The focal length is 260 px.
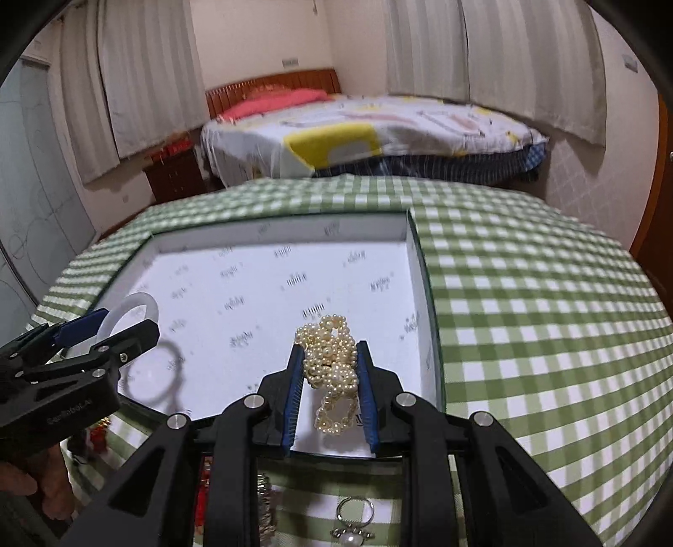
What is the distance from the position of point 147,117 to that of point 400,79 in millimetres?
2116

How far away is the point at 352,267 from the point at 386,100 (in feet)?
5.28

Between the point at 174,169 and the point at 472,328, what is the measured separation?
2.24 meters

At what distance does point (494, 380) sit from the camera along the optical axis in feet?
0.44

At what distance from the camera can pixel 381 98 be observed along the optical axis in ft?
4.82

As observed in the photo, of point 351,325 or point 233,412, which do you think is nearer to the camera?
point 233,412

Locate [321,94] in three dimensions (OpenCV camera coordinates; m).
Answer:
(-0.051, -1.647, 1.744)

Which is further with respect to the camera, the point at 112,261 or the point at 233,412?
the point at 112,261

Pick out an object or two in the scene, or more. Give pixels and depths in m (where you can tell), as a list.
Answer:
- bunched pearl necklace (332, 362)
- green checked cloth (525, 316): 0.165 m
- bangle (143, 305)
- pearl ring (353, 524)

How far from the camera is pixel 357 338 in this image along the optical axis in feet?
0.57

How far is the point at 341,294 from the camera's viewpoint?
0.681 ft

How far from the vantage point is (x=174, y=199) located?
1807 millimetres

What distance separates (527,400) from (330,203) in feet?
0.96

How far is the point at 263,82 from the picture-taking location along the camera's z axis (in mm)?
1821

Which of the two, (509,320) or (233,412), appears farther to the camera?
(509,320)

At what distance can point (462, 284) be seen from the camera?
20.0cm

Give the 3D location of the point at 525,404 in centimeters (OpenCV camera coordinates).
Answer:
(12.6, 7.5, 11.6)

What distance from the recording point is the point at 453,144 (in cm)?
61.8
